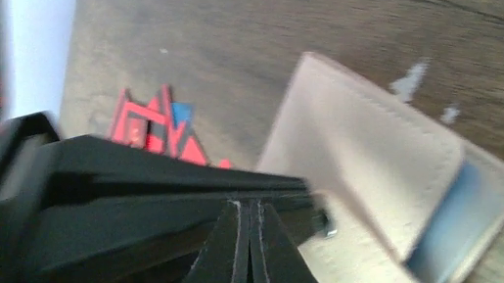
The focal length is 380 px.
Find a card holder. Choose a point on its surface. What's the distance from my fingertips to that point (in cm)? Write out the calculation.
Where the fingertips would meet: at (249, 227), depth ≈ 9.5 cm
Card holder: at (402, 179), depth ≈ 10.6 cm
Ahead = object depth - fingertip depth = 10.6 - 9.5 = 1.1 cm
Right of the fingertips ≈ 4.3 cm
Down from the fingertips ≈ -0.9 cm
Distance = √(ahead² + right² + down²) = √(1.1² + 4.3² + (-0.9)²) = 4.5 cm
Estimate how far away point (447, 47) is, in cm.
11.5
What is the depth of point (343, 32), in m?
0.150
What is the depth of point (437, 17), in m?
0.118
